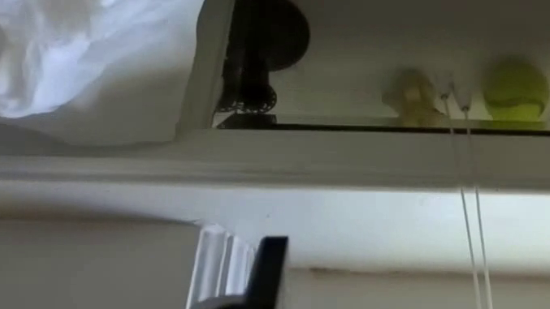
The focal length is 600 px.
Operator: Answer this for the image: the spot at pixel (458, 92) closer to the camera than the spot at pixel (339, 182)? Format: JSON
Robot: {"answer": false}
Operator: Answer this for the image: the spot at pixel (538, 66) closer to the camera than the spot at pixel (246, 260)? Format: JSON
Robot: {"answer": false}
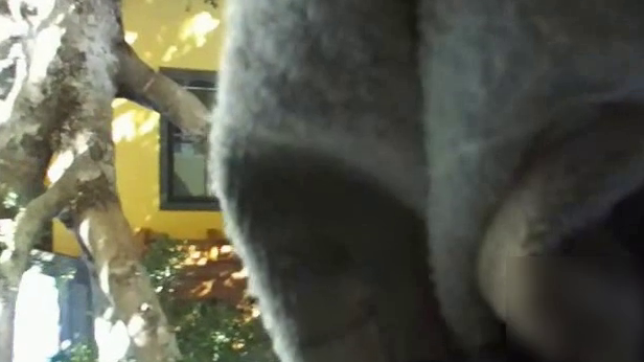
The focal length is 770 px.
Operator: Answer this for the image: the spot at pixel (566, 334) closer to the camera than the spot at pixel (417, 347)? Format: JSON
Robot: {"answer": true}
